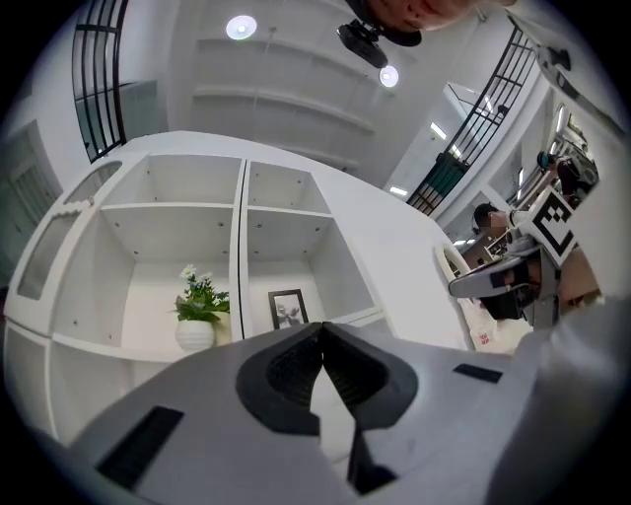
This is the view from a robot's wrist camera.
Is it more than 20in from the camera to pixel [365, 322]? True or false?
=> false
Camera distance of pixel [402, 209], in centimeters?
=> About 148.4cm from the camera.
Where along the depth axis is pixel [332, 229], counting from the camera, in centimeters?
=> Close to 46.5cm.
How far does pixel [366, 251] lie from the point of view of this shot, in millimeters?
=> The depth is 797mm.
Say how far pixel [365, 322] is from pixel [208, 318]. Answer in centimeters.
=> Estimated: 28.9cm.
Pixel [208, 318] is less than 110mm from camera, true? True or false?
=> false
